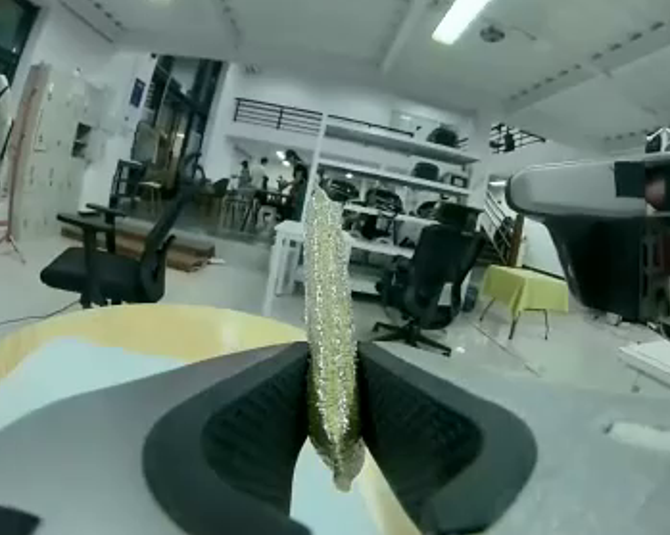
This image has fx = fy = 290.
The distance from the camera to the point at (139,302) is 1.37 m.
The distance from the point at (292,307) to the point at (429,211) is 2.09 m.
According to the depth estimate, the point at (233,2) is 2.36 m from the camera.
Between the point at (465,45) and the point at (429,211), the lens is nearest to the point at (465,45).
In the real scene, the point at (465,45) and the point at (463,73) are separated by 0.73 m, point to point.
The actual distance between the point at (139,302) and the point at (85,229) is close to 0.47 m.
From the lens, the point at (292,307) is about 3.09 m away.
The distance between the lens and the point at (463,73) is 3.23 m.
